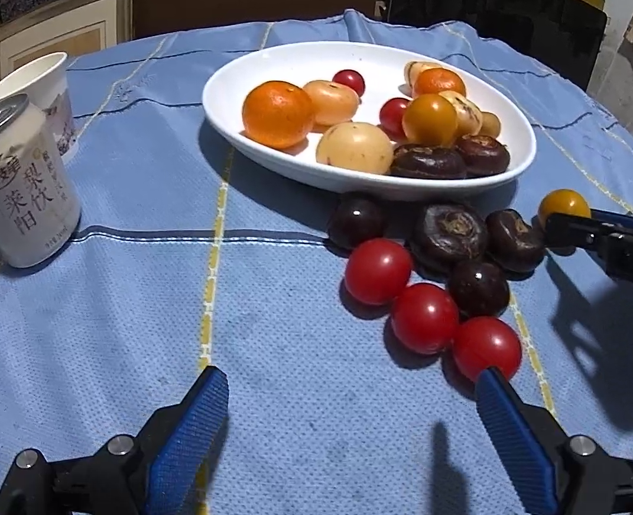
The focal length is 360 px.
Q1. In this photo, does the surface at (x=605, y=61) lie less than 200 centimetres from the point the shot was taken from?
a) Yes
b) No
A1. a) Yes

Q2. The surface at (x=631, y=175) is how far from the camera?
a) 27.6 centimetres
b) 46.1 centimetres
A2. a) 27.6 centimetres

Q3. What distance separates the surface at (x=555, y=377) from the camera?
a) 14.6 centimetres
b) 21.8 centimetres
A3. a) 14.6 centimetres

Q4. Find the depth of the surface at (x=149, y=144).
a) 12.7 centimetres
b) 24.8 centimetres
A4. b) 24.8 centimetres

